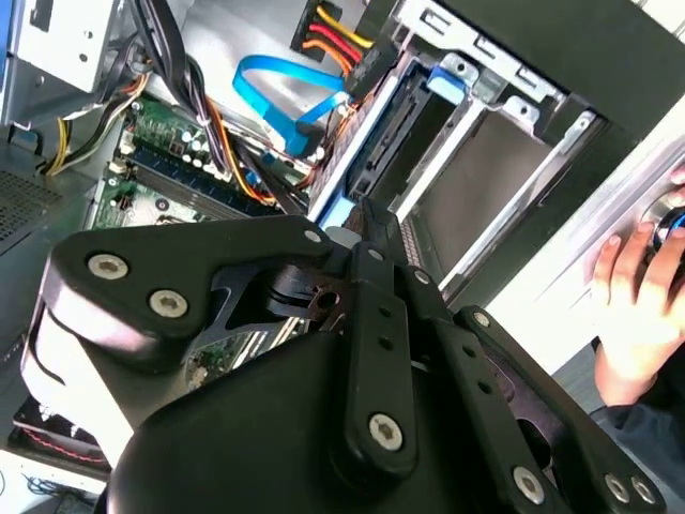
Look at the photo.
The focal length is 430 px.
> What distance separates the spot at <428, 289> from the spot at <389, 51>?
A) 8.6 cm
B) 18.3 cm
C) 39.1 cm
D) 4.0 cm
A
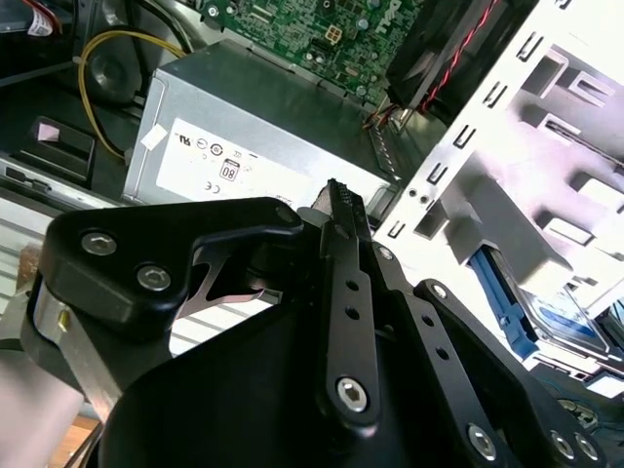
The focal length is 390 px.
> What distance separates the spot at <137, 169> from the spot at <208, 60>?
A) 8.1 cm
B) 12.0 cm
A
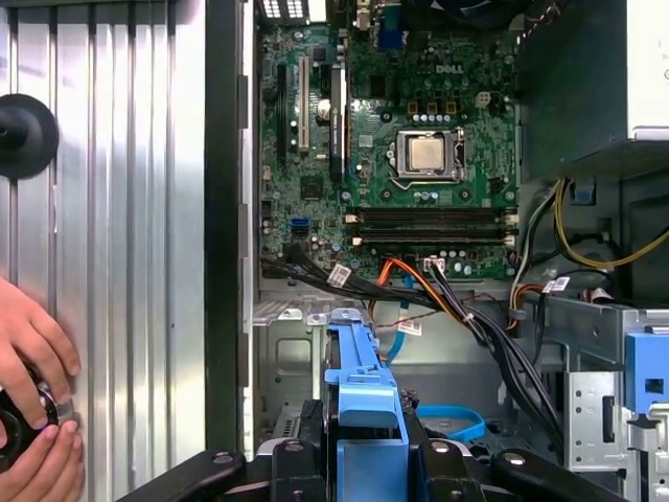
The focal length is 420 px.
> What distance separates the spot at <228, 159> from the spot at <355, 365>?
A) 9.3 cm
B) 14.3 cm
B
